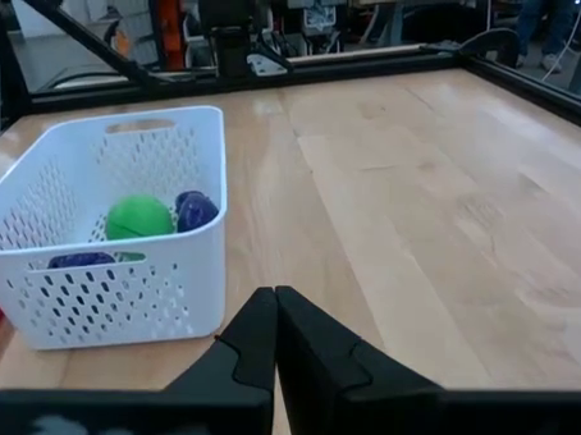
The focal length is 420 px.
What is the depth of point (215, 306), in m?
0.241
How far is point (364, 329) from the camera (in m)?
0.246
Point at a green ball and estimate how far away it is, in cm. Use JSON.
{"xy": [141, 219], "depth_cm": 29.7}
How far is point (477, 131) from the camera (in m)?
0.445
